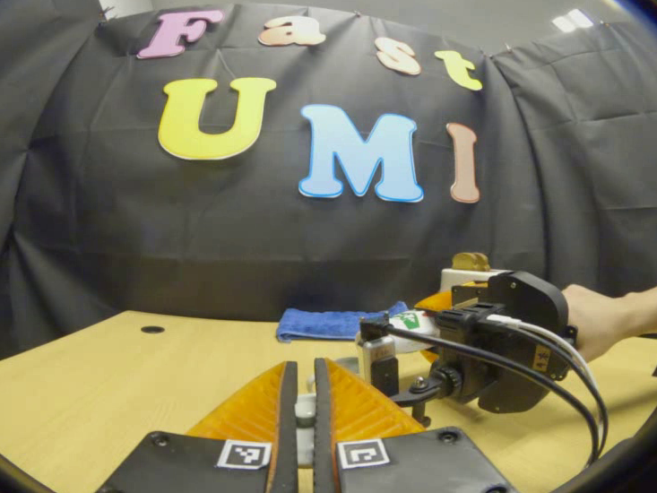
Can you tell how far the spot at (122, 419) is from the camera (centimetres)?
20.3 cm
please estimate depth for the spot at (154, 356)
Use centimetres.
41.8 cm
distance camera the spot at (196, 266)
Use centimetres.
70.6 cm
between the spot at (175, 220) and the spot at (352, 380) which is further from camera
the spot at (175, 220)
